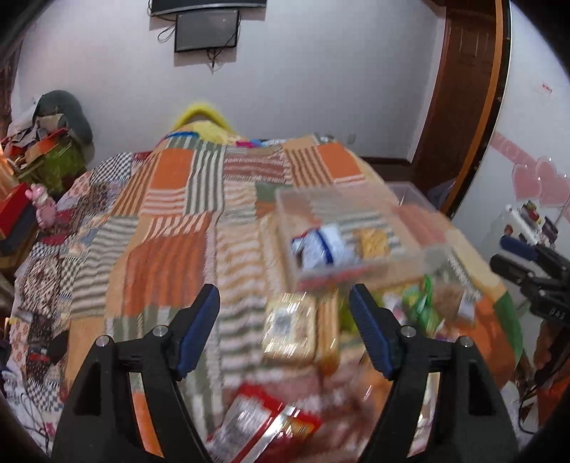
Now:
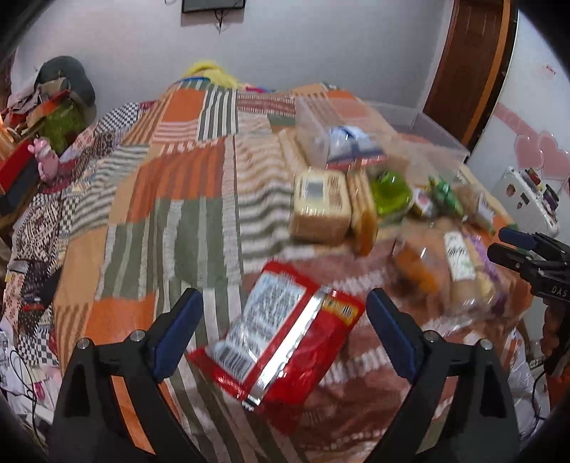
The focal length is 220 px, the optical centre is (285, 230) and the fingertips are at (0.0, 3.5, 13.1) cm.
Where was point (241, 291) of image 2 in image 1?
[222, 402]
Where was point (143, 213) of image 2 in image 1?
[135, 309]
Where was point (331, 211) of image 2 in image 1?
[295, 350]
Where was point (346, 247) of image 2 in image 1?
[313, 368]
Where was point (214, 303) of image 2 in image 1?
[201, 408]
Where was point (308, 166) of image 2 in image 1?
[283, 279]
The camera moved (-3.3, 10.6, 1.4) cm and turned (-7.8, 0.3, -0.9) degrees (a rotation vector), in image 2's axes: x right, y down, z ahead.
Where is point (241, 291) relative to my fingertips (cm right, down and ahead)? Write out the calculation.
In image 1: (222, 402)
Lens distortion: too large to triangulate
Estimated depth ~ 18.9 cm
Right of the camera ~ -4.0 cm
Down from the camera ~ 5.4 cm
From the fingertips = (right, down, depth) - fingertips = (-4.0, 5.4, 18.9) - (0.0, 3.5, 13.1) = (-4.0, 1.9, 5.8) cm
Between the fingers? no
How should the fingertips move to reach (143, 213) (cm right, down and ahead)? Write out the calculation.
In image 1: (135, 309)
Lens distortion: too large to triangulate
Estimated depth ~ 26.3 cm
Right of the camera ~ -20.2 cm
Down from the camera ~ -2.5 cm
From the fingertips = (right, down, depth) - fingertips = (-20.2, -2.5, 26.3) - (0.0, 3.5, 13.1) = (-20.2, -6.0, 13.2) cm
Between the fingers? no
